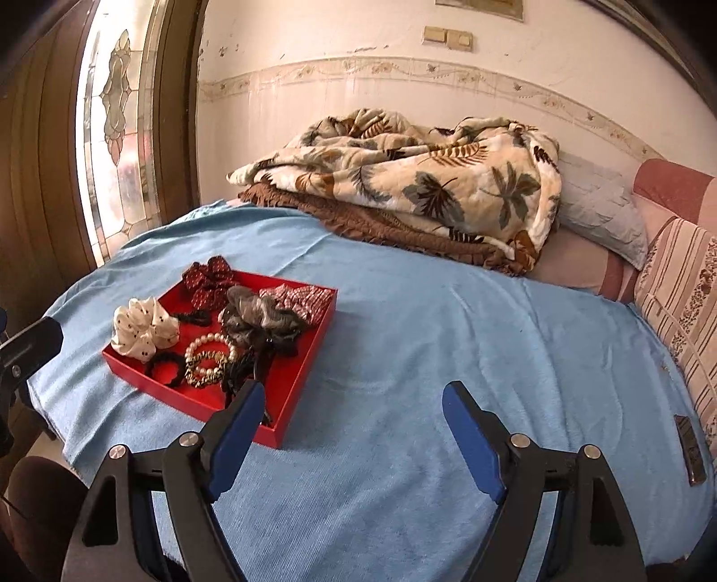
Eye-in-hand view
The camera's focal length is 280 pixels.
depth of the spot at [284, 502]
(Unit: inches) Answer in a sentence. Along the camera's viewing axis, the spot at [284, 502] is 6.9 inches out.
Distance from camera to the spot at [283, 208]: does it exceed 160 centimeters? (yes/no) no
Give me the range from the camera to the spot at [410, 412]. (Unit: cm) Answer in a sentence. Along the camera's viewing axis, the spot at [410, 412] is 26.6 centimeters out.
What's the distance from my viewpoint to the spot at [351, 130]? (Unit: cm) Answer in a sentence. In camera coordinates, the spot at [351, 130] has a depth of 76.7 centimeters.
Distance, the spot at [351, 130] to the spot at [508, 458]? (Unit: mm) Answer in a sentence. As the crow flies, the spot at [351, 130] to the spot at [508, 458] is 949 millimeters.
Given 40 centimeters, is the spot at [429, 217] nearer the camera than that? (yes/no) no
